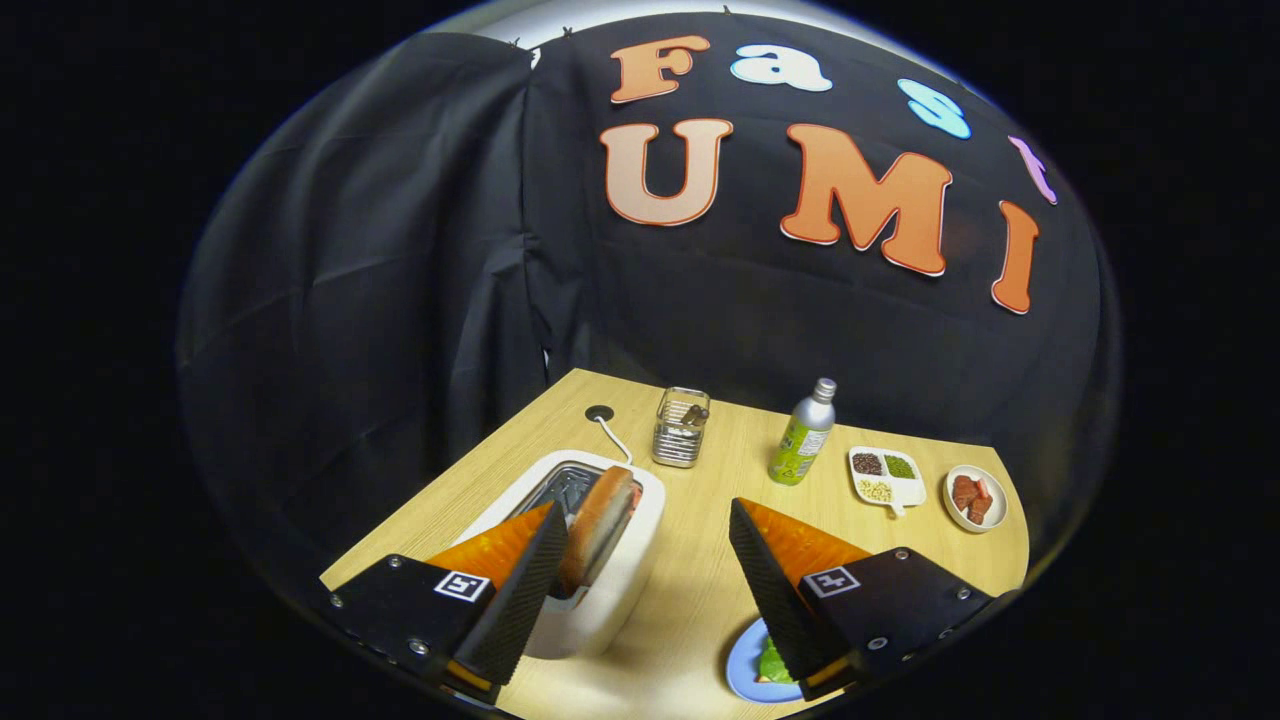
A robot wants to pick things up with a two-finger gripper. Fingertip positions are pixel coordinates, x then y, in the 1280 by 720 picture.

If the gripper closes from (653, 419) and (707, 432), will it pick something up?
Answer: Yes

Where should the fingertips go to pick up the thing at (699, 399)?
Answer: [[655, 413], [710, 419]]

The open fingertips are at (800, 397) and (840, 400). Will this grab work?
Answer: Yes

